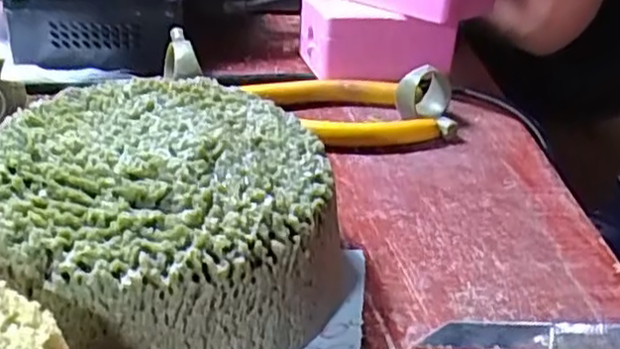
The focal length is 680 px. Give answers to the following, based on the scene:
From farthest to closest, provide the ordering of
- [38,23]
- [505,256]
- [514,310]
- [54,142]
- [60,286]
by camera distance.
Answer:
[38,23], [505,256], [514,310], [54,142], [60,286]

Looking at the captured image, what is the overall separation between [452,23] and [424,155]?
7.1cm

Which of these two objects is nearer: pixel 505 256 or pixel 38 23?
pixel 505 256

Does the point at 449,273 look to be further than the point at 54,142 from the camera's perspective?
Yes

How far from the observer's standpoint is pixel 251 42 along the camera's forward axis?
35.5cm

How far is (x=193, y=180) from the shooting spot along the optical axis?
0.605 feet

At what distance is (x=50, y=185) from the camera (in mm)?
180

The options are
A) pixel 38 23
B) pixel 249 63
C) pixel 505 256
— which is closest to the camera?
pixel 505 256

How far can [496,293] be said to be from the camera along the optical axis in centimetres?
22.2

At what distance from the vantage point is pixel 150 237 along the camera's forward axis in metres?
0.168

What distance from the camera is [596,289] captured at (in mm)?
227

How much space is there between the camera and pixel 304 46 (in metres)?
0.347

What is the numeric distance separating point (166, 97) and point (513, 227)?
0.134 m

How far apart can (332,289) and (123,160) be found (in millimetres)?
74

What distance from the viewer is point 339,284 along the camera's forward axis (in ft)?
0.706

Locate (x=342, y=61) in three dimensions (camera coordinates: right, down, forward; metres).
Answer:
(0.015, -0.052, 0.315)

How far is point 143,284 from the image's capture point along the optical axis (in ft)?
0.527

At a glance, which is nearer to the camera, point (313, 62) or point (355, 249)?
point (355, 249)

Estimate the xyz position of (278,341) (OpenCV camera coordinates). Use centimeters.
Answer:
(-0.8, 4.5, 18.5)

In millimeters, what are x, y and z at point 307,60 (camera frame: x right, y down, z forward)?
(-1, -58, 345)

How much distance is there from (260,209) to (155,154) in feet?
0.120

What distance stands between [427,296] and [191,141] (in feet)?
0.295

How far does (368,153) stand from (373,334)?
0.101 meters
